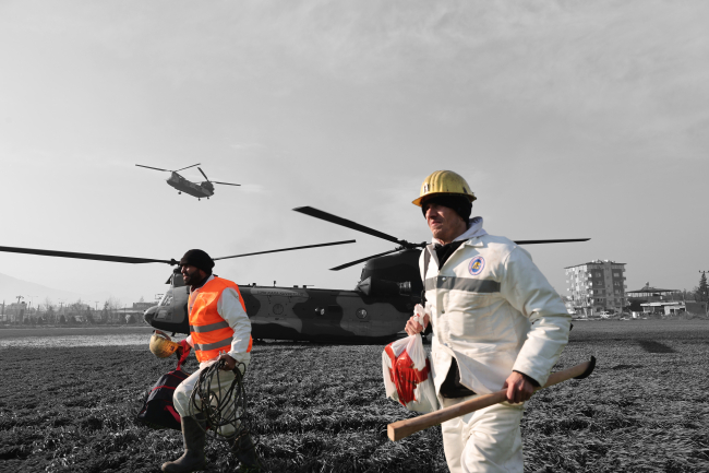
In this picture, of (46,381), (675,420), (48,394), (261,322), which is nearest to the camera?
(675,420)

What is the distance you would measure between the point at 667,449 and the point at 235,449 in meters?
3.54

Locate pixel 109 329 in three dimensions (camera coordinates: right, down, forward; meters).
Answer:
(-22.03, 8.34, 40.06)

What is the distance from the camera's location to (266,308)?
1577 centimetres

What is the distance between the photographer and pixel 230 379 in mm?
4078

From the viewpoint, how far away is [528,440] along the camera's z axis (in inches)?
155

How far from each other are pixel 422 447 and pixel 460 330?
1.98 metres

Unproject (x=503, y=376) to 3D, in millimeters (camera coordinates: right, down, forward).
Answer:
(776, 728, 2322)

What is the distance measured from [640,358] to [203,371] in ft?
33.0

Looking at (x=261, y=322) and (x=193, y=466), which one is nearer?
(x=193, y=466)

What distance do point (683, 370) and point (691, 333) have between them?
13.8 metres

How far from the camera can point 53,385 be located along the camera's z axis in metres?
8.15

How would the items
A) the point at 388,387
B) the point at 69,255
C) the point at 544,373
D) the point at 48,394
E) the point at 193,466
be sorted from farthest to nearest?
the point at 69,255 > the point at 48,394 > the point at 193,466 > the point at 388,387 > the point at 544,373

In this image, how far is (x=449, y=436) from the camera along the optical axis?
2.47 metres

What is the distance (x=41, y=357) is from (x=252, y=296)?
6403 millimetres

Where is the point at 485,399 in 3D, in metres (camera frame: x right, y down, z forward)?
(0.64, 0.80, 2.18)

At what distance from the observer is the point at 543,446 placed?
3807 millimetres

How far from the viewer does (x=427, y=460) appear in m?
3.67

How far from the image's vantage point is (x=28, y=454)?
4.25 m

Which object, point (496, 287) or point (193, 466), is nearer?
point (496, 287)

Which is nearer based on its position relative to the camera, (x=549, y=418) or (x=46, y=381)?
(x=549, y=418)

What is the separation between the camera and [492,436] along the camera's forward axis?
7.20ft

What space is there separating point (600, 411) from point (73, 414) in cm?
640
